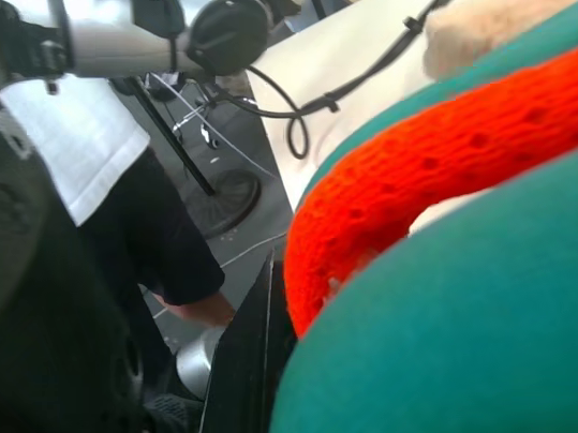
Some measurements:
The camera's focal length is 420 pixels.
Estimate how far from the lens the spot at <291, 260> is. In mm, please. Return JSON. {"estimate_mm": 66}
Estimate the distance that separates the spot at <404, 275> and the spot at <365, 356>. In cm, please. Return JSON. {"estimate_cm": 1.1}
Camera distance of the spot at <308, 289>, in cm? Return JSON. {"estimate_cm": 6.4}
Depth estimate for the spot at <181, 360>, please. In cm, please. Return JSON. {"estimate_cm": 43.2}
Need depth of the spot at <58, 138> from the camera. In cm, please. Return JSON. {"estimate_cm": 50.1}
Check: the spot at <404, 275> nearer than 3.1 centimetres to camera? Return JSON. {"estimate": false}
